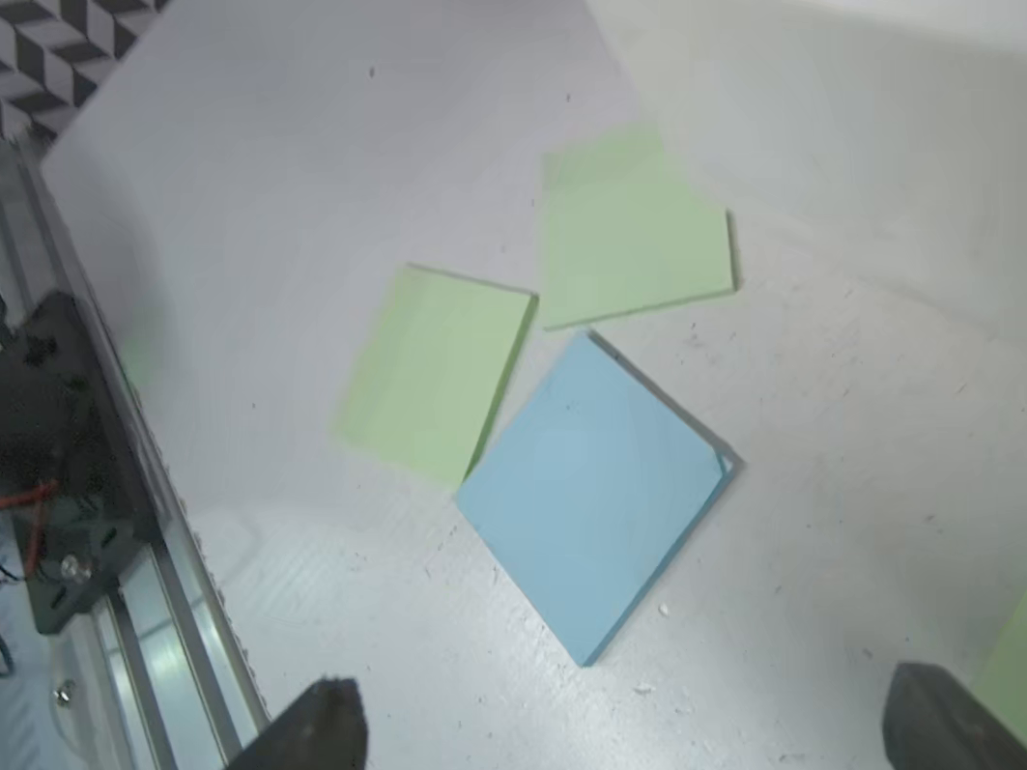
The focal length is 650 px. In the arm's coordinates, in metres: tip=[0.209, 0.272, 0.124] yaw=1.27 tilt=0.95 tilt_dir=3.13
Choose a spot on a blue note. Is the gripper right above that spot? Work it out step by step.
Blue note: pixel (595, 482)
Where the gripper would land: (729, 667)
Error right in the picture ≈ -0.039 m
Error up in the picture ≈ 0.053 m
Picture right, in the arm's axes = (cos(yaw), sin(yaw)) = (cos(1.27), sin(1.27)) = (0.296, 0.955)
Picture up, in the arm's axes = (-sin(yaw), cos(yaw)) = (-0.955, 0.296)
Move = error right × picture right + error up × picture up = -0.039 × (0.296, 0.955) + 0.053 × (-0.955, 0.296) = (-0.062, -0.022) m
Goal = tip + move = (0.209, 0.272) + (-0.062, -0.022) = (0.147, 0.250) m
Length of the move = √((-0.062)² + (-0.022)²) = 0.066 m
Lined up (within 0.02 m)? 0.066 ≥ 0.02, so no
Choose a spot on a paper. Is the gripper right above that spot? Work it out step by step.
Paper: pixel (634, 237)
Where the gripper would land: (729, 667)
Error right in the picture ≈ -0.022 m
Error up in the picture ≈ 0.139 m
Picture right, in the arm's axes = (cos(yaw), sin(yaw)) = (cos(1.27), sin(1.27)) = (0.296, 0.955)
Picture up, in the arm's axes = (-sin(yaw), cos(yaw)) = (-0.955, 0.296)
Move = error right × picture right + error up × picture up = -0.022 × (0.296, 0.955) + 0.139 × (-0.955, 0.296) = (-0.139, 0.020) m
Goal = tip + move = (0.209, 0.272) + (-0.139, 0.020) = (0.070, 0.292) m
Length of the move = √((-0.139)² + 0.020²) = 0.140 m
Lined up (within 0.02 m)? 0.140 ≥ 0.02, so no
